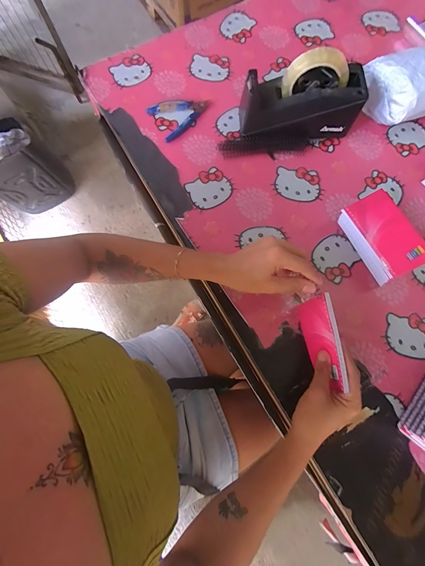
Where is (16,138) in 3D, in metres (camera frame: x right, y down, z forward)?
(-0.846, -0.624, 1.227)

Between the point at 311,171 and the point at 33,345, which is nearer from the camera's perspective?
the point at 33,345

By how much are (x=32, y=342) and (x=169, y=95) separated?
1.802 feet

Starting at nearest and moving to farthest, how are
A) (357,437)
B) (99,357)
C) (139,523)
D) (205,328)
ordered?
(139,523) < (99,357) < (357,437) < (205,328)

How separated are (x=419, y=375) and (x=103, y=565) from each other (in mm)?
468

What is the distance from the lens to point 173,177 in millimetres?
520

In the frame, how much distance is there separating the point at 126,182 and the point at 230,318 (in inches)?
48.94

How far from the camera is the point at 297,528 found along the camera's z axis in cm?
111.2

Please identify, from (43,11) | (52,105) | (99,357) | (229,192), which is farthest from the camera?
(52,105)

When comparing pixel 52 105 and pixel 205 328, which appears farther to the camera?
pixel 52 105

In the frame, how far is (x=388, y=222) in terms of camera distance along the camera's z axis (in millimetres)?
444

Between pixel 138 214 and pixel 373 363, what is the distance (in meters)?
1.294

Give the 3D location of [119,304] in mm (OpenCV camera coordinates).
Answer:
(-449, 105, 1373)

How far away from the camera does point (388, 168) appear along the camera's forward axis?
539mm

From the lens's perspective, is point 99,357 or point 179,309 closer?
point 99,357

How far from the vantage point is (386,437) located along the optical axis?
42.0 cm

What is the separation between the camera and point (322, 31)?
63.5 cm

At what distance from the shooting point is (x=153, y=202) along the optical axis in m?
0.516

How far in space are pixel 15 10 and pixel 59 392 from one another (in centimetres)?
210.7

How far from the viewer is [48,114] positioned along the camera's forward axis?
5.679 feet

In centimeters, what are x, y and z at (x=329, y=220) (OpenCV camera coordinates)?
(20.9, -11.3, 50.8)

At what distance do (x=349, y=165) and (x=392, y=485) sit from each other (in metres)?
0.527

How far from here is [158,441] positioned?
28.6 centimetres
